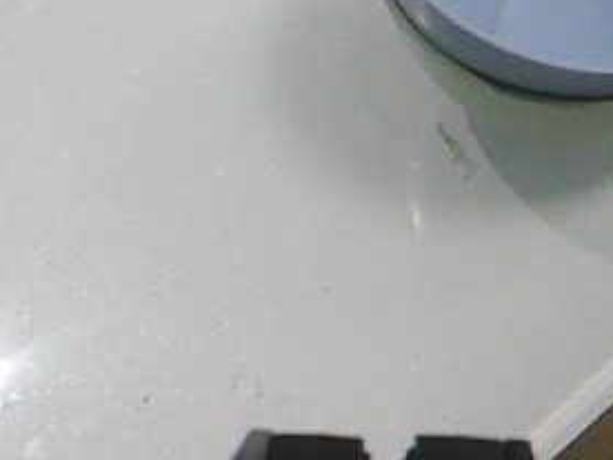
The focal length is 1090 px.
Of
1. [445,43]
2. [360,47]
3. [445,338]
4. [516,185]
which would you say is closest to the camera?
[445,43]

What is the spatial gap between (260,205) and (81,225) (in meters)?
0.061

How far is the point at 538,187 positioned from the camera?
1.173 ft

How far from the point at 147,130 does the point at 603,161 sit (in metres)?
0.159

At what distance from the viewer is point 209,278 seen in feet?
1.181

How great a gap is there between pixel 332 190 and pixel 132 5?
0.114 metres

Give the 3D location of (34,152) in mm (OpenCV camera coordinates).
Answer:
(-95, -27, 394)

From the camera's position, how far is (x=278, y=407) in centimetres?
33.5

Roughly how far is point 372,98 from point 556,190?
74 mm

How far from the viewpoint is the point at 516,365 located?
33.0cm

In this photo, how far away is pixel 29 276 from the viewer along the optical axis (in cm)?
37.1

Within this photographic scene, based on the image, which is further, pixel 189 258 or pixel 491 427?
pixel 189 258

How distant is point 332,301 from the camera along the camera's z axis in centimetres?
34.9

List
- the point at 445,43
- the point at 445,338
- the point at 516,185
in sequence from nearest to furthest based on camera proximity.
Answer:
the point at 445,43 → the point at 445,338 → the point at 516,185

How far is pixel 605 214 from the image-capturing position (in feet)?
1.146

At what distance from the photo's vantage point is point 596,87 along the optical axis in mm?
304

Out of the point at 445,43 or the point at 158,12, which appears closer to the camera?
the point at 445,43

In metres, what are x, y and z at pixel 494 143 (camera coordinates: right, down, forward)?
(0.064, -0.030, 0.368)

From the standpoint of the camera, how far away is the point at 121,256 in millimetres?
369

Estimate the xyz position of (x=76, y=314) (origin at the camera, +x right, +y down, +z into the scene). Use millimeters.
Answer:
(-74, 28, 361)

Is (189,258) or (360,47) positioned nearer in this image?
(189,258)

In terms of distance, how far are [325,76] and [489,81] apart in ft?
0.292
